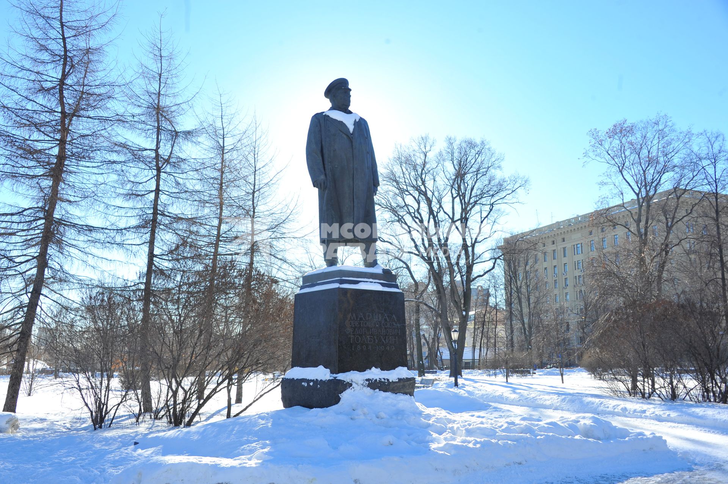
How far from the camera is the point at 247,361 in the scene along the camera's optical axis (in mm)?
11047

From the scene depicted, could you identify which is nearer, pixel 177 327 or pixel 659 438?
pixel 659 438

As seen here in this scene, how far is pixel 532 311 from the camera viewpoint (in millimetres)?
53438

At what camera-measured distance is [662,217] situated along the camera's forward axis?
36.5 metres

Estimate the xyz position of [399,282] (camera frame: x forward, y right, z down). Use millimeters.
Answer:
(37844, 2685, 3040)

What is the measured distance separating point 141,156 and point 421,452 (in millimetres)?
13200

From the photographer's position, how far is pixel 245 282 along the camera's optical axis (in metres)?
14.3

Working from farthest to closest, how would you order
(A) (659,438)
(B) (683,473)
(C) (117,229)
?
(C) (117,229) → (A) (659,438) → (B) (683,473)

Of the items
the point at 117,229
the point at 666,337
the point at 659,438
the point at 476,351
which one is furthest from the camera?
the point at 476,351

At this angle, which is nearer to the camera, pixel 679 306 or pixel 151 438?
pixel 151 438

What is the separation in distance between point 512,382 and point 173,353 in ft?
49.8

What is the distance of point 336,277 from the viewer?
618 cm

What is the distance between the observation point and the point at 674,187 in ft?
79.5

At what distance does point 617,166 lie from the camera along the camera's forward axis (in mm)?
26812

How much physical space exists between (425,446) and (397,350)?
189 centimetres

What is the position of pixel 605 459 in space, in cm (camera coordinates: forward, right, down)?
(468, 224, 201)

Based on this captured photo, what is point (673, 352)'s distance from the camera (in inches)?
443

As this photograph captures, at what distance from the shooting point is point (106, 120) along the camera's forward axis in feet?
45.0

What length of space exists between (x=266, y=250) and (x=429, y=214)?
12.4 m

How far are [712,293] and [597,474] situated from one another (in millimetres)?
10197

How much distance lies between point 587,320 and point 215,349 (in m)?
28.0

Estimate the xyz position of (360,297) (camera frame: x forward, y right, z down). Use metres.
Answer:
(5.97, -0.05, 0.65)

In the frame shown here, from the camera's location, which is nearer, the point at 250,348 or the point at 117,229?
the point at 250,348
